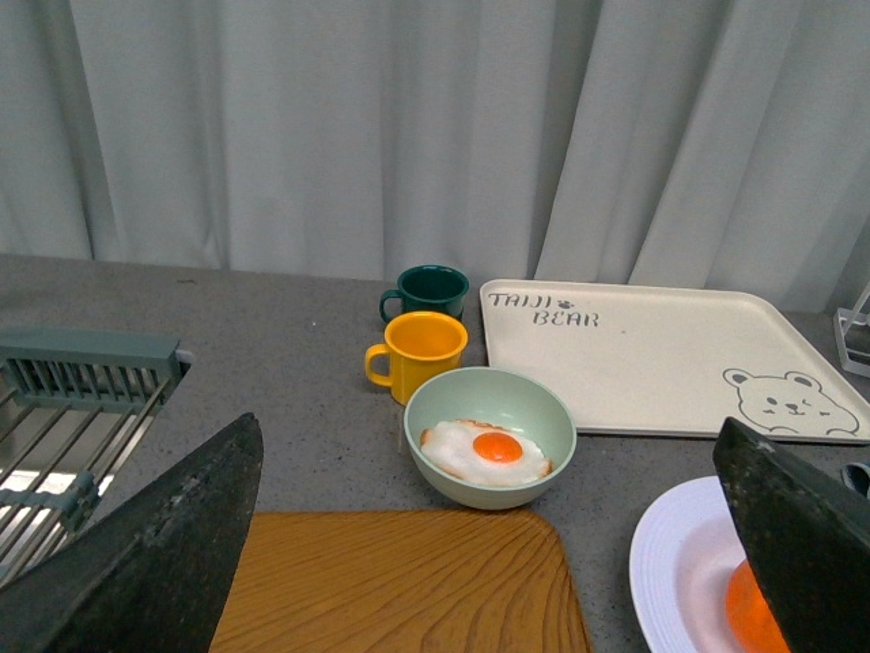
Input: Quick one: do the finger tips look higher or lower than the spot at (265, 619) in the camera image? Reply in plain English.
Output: The finger tips are higher in the camera image.
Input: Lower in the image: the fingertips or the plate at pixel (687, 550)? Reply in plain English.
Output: In the image, the plate at pixel (687, 550) appears lower than the fingertips.
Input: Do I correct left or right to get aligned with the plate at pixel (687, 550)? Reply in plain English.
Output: From the hand's current position, the plate at pixel (687, 550) is to the right.
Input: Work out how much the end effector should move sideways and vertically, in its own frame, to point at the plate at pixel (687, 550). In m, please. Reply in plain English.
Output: In the gripper frame, pointing the fingers straight at the plate at pixel (687, 550) calls for a shift of 0.167 m right and 0.252 m down.
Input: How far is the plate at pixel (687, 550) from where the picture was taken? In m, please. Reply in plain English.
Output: The z-distance from the camera to the plate at pixel (687, 550) is 0.376 m.
